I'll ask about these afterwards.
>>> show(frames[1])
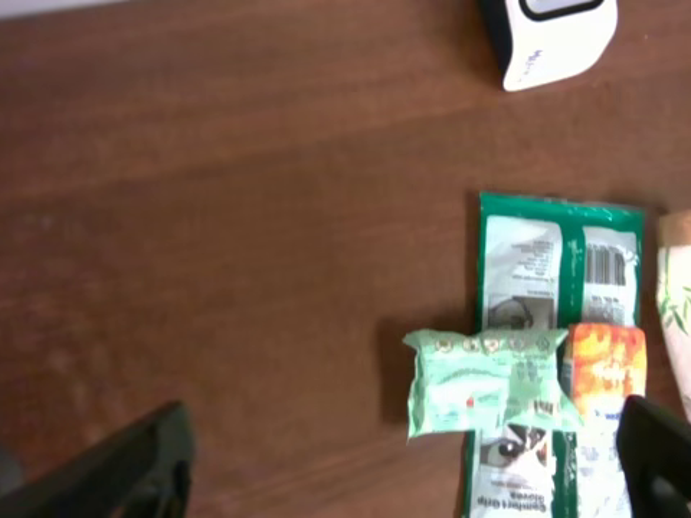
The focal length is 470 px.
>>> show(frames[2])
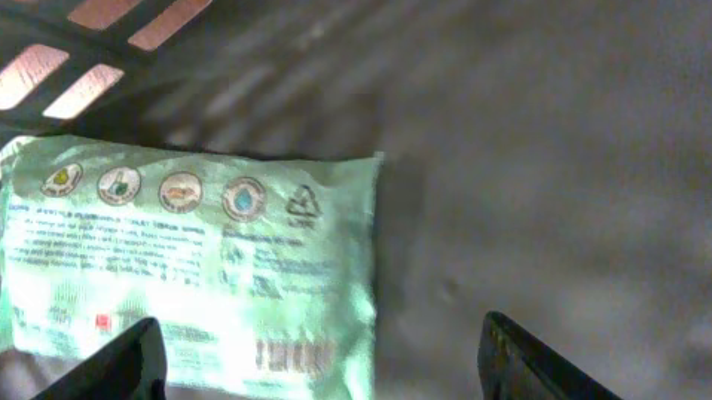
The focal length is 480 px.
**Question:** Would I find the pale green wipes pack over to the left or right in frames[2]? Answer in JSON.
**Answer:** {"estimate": "left"}

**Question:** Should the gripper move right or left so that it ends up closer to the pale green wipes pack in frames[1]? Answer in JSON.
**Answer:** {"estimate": "right"}

